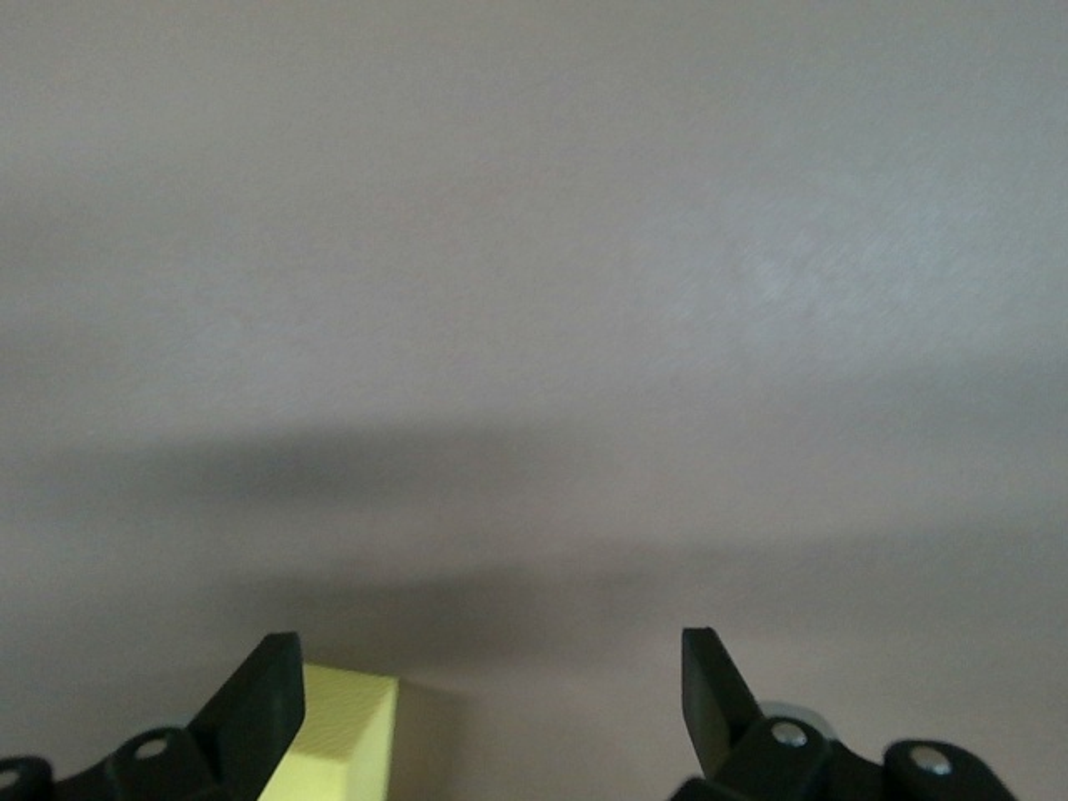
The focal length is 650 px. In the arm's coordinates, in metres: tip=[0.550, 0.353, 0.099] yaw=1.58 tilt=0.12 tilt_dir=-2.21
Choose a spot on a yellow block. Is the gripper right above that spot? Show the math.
Yellow block: at (336, 760)
Spot straight below the gripper: (533, 536)
Gap right in the picture: about -0.065 m
Gap up in the picture: about -0.065 m
Picture right, in the arm's axes = (cos(yaw), sin(yaw)) = (cos(1.58), sin(1.58)) = (-0.009, 1.000)
Picture up, in the arm's axes = (-sin(yaw), cos(yaw)) = (-1.000, -0.009)
Move = gap right * picture right + gap up * picture up = -0.065 * (-0.009, 1.000) + (-0.065) * (-1.000, -0.009) = (0.066, -0.064) m
Goal = tip + move = (0.550, 0.353) + (0.066, -0.064) = (0.616, 0.289) m
Length of the move = sqrt(0.066^2 + (-0.064)^2) = 0.092 m
Lined up (within 0.02 m)? 0.092 >= 0.02, so no
